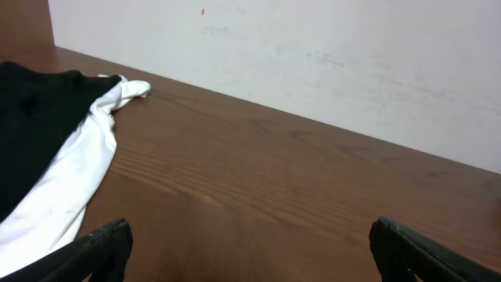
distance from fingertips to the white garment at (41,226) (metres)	0.25
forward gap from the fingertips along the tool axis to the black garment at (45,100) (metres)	0.30
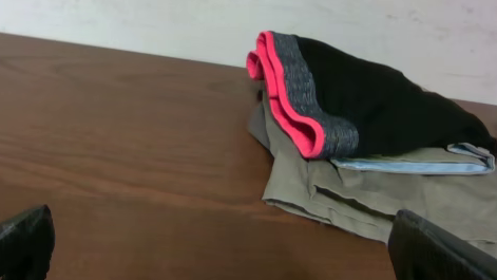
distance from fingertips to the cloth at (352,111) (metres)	0.32
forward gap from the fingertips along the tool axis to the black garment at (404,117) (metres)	0.27
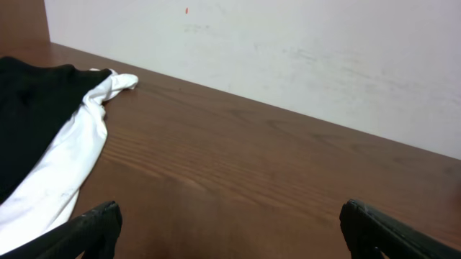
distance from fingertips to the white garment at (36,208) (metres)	0.25
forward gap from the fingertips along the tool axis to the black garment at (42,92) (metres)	0.30
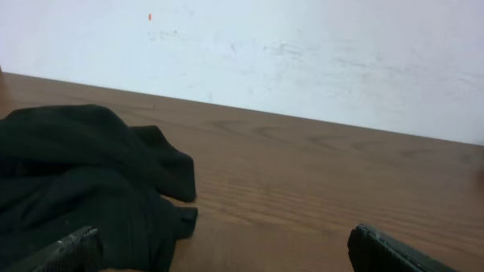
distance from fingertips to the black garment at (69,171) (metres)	0.26
